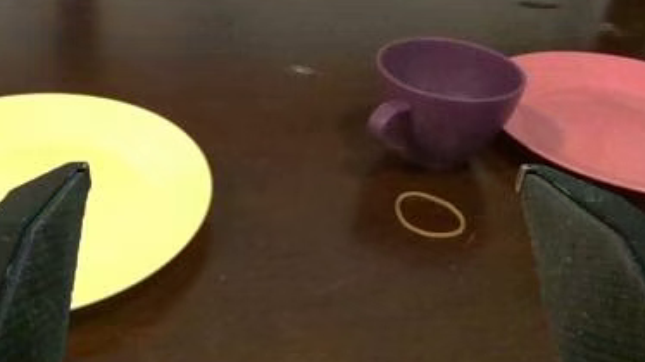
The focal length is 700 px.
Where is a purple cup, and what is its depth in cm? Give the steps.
Location: (463, 106)
Edges: (386, 97), (512, 111)
Size in pixels = √((512 − 386)² + (111 − 97)²) = 127 px
Physical size ≈ 7.2 cm
Depth = focal length × physical size / size in pixels = 700 × 7.2 / 127 = 39.7 cm
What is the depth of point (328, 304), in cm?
31.6
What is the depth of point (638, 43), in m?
0.595
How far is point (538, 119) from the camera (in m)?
0.470
